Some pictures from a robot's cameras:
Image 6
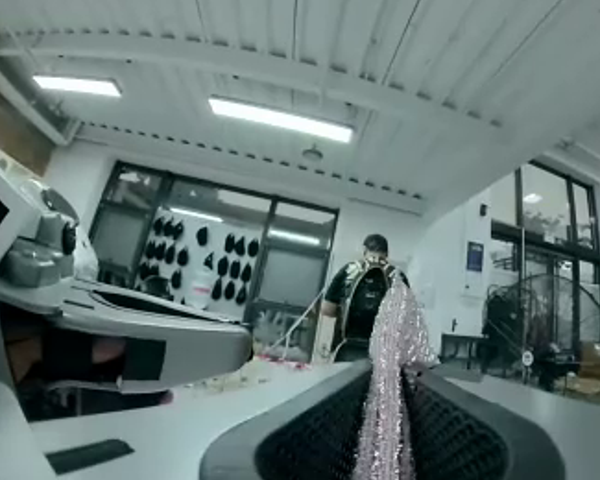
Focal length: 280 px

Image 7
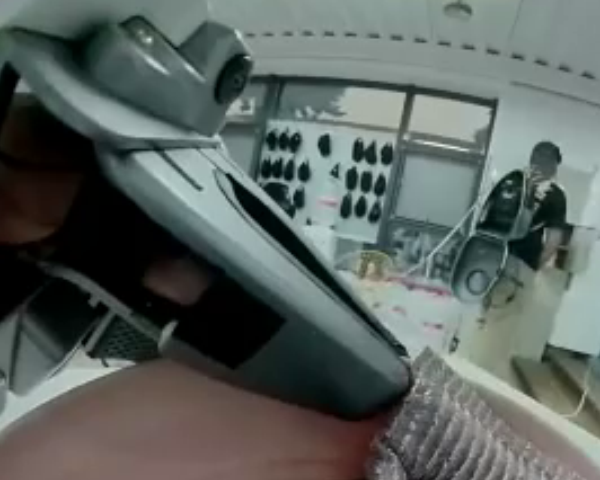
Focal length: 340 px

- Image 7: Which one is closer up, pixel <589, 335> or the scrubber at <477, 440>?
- The scrubber at <477, 440>
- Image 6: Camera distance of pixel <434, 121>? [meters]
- 1.88 meters
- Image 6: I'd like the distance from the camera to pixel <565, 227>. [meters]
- 3.94 meters
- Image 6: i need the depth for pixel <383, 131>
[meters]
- 2.53 meters
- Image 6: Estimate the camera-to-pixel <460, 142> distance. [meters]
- 2.28 meters
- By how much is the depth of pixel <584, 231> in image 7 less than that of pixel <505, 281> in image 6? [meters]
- 1.50 meters
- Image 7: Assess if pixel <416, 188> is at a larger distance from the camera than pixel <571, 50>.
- Yes
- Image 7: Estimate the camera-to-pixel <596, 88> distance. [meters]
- 2.46 meters
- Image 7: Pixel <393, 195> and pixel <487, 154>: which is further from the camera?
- Pixel <393, 195>
